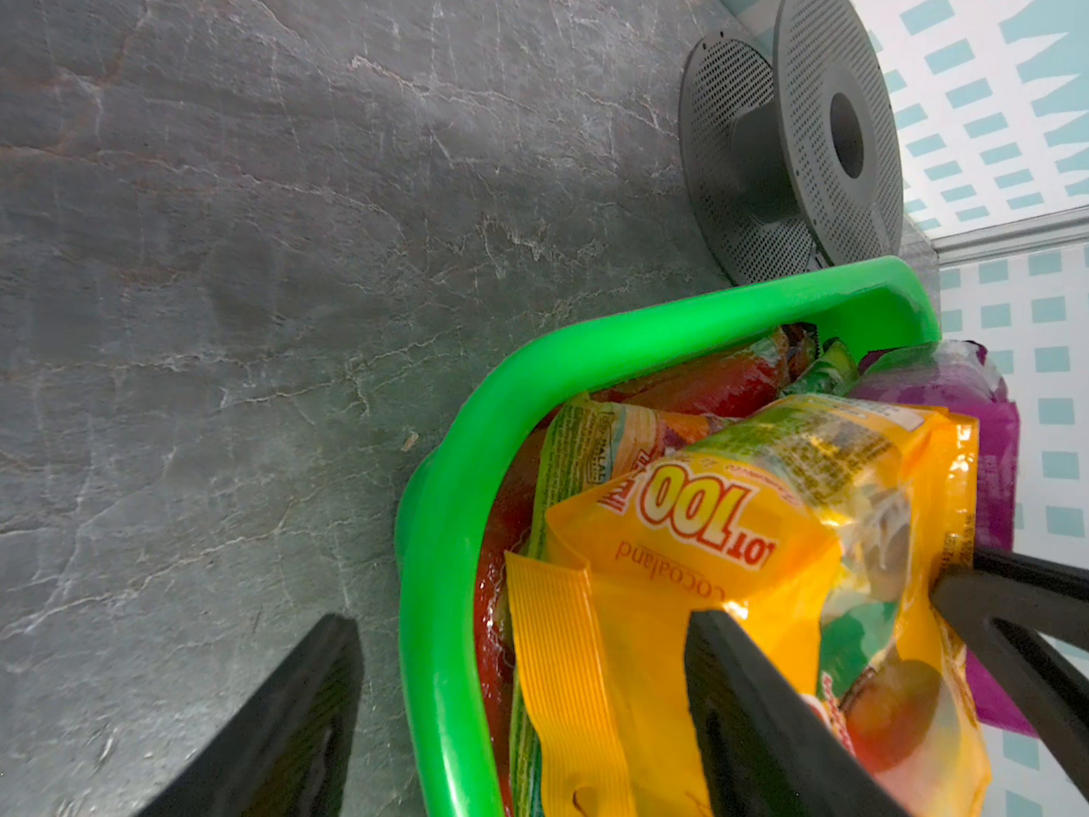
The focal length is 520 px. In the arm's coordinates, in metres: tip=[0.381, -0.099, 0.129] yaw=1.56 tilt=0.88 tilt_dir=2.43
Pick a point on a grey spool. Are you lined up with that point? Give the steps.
Grey spool: pixel (788, 140)
Going straight down, the gripper lands at: (447, 613)
Error right in the picture ≈ 0.227 m
Error up in the picture ≈ 0.193 m
Picture right, in the arm's axes = (cos(yaw), sin(yaw)) = (cos(1.56), sin(1.56)) = (0.011, 1.000)
Picture up, in the arm's axes = (-sin(yaw), cos(yaw)) = (-1.000, 0.011)
Move = error right · picture right + error up · picture up = 0.227 · (0.011, 1.000) + 0.193 · (-1.000, 0.011) = (-0.191, 0.229) m
Goal = tip + move = (0.381, -0.099) + (-0.191, 0.229) = (0.190, 0.130) m
Distance to move = √((-0.191)² + 0.229²) = 0.298 m
Lined up (within 0.02 m)? 0.298 ≥ 0.02, so no
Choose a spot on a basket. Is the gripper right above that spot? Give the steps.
Basket: pixel (443, 711)
Going straight down, the gripper lands at: (447, 613)
Error right in the picture ≈ 0.000 m
Error up in the picture ≈ -0.019 m
Picture right, in the arm's axes = (cos(yaw), sin(yaw)) = (cos(1.56), sin(1.56)) = (0.011, 1.000)
Picture up, in the arm's axes = (-sin(yaw), cos(yaw)) = (-1.000, 0.011)
Move = error right · picture right + error up · picture up = 0.000 · (0.011, 1.000) + (-0.019) · (-1.000, 0.011) = (0.019, 0.000) m
Goal = tip + move = (0.381, -0.099) + (0.019, 0.000) = (0.400, -0.099) m
Distance to move = √(0.019² + 0.000²) = 0.019 m
Lined up (within 0.02 m)? 0.019 < 0.02, so yes
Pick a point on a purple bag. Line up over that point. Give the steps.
Purple bag: pixel (942, 374)
Going straight down, the gripper lands at: (447, 613)
Error right in the picture ≈ 0.231 m
Error up in the picture ≈ 0.063 m
Picture right, in the arm's axes = (cos(yaw), sin(yaw)) = (cos(1.56), sin(1.56)) = (0.011, 1.000)
Picture up, in the arm's axes = (-sin(yaw), cos(yaw)) = (-1.000, 0.011)
Move = error right · picture right + error up · picture up = 0.231 · (0.011, 1.000) + 0.063 · (-1.000, 0.011) = (-0.060, 0.232) m
Goal = tip + move = (0.381, -0.099) + (-0.060, 0.232) = (0.321, 0.133) m
Distance to move = √((-0.060)² + 0.232²) = 0.240 m
Already lined up (within 0.02 m)? 0.240 ≥ 0.02, so no
